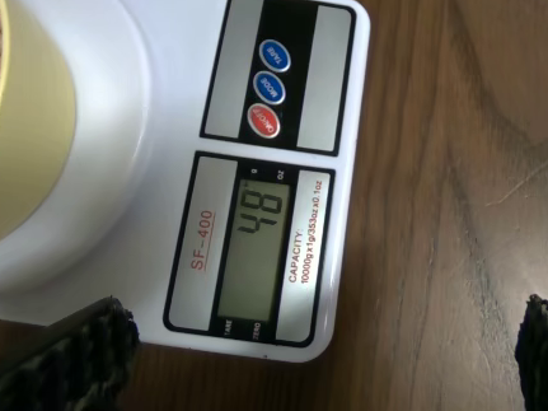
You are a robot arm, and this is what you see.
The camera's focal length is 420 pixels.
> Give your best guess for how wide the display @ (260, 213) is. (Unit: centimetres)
Edge to edge, the display @ (260, 213) spans 2.0cm.
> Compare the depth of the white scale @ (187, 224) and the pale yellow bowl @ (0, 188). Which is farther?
Of the white scale @ (187, 224) and the pale yellow bowl @ (0, 188), the more remote from the camera is the white scale.
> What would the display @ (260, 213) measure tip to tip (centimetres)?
The estimate for the length of the display @ (260, 213) is 5.2cm.
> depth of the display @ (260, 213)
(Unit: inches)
The estimated depth of the display @ (260, 213) from the camera is 6.3in.
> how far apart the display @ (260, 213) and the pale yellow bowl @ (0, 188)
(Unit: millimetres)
The vector from the display @ (260, 213) to the pale yellow bowl @ (0, 188) has a length of 80mm.
